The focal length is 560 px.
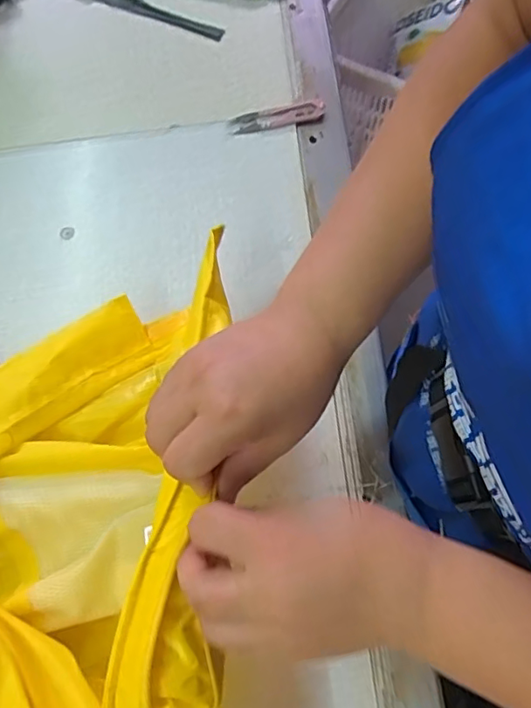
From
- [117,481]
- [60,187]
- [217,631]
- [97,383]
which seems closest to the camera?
[217,631]

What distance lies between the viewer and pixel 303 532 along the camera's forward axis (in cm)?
25.7

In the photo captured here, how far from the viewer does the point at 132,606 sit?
0.962ft

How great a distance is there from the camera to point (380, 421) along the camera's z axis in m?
0.499

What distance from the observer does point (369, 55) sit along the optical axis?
1777mm

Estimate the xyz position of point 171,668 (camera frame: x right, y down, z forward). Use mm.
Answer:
(-49, 165, 277)

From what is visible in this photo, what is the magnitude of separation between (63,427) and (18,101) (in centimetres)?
42.0

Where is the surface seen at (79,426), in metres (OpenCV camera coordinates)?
(-0.147, 0.059, 0.429)

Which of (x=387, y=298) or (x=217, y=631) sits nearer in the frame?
(x=217, y=631)

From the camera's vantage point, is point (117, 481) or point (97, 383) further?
point (97, 383)

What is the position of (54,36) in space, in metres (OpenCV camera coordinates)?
(-0.253, -0.373, 0.680)

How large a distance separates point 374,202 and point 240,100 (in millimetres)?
377

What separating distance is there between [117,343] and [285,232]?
0.210m

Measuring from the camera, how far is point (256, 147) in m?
0.615

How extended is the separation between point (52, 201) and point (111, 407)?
0.272m

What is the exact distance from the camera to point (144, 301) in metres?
0.541

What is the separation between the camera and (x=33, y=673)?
1.161 ft

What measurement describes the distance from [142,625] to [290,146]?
0.498 m

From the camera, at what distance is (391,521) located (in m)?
0.274

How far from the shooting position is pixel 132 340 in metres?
0.476

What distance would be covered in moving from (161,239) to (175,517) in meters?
0.332

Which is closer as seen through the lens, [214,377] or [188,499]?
[214,377]

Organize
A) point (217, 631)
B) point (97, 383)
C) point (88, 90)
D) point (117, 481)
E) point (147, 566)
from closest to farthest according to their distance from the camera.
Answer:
point (217, 631) < point (147, 566) < point (117, 481) < point (97, 383) < point (88, 90)
